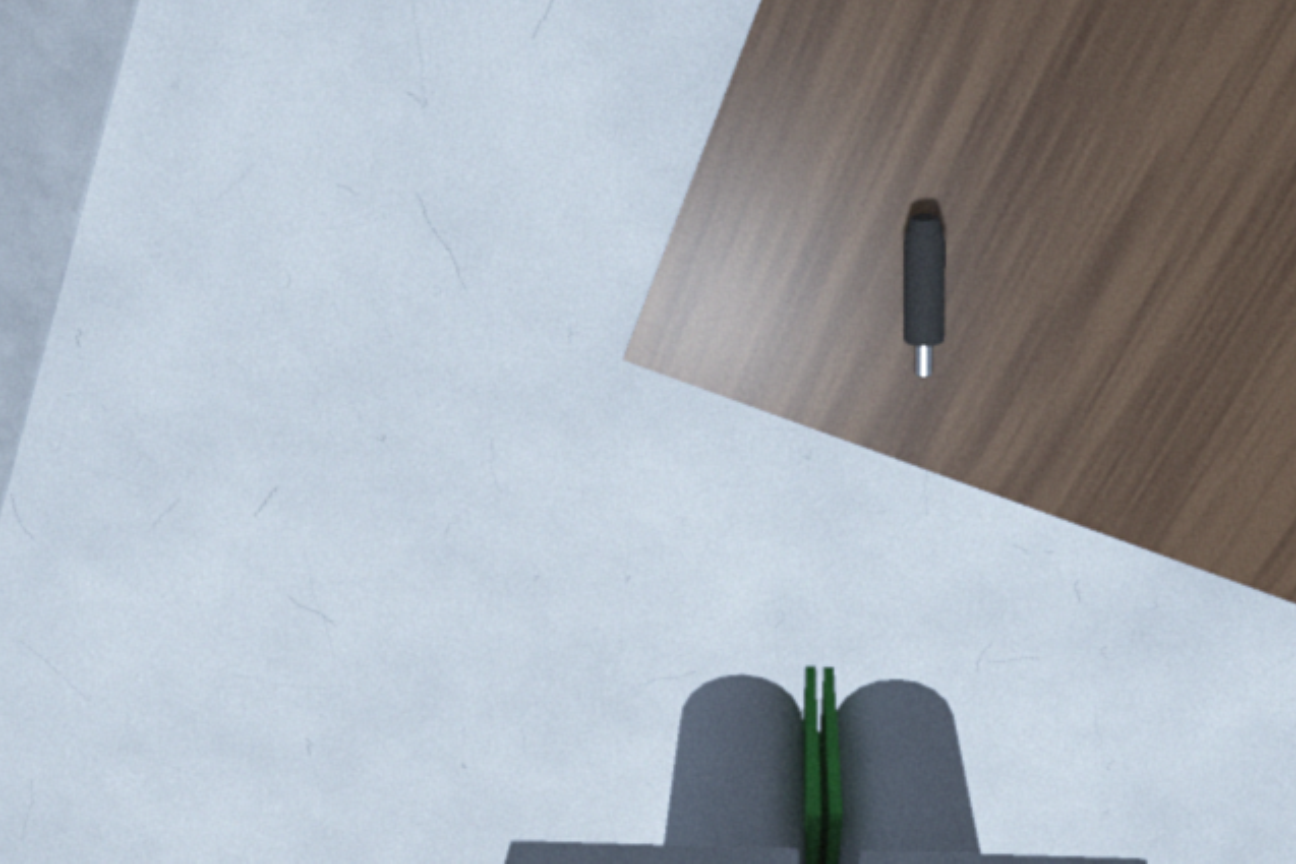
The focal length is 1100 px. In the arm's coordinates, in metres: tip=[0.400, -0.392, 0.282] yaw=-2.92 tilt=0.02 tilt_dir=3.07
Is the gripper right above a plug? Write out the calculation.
Plug: pixel (924, 289)
Going straight down, the gripper lands at: (782, 221)
Error right in the picture ~ 0.039 m
Error up in the picture ~ -0.015 m
Picture right, in the arm's axes = (cos(yaw), sin(yaw)) = (cos(-2.92), sin(-2.92)) = (-0.976, -0.220)
Picture up, in the arm's axes = (-sin(yaw), cos(yaw)) = (0.220, -0.976)
Move = error right * picture right + error up * picture up = 0.039 * (-0.976, -0.220) + (-0.015) * (0.220, -0.976) = (-0.041, 0.006) m
New position = tip + move = (0.400, -0.392) + (-0.041, 0.006) = (0.359, -0.386) m
Length of the move = sqrt((-0.041)**2 + 0.006**2) = 0.041 m
Lined up (within 0.02 m)? 0.041 >= 0.02, so no
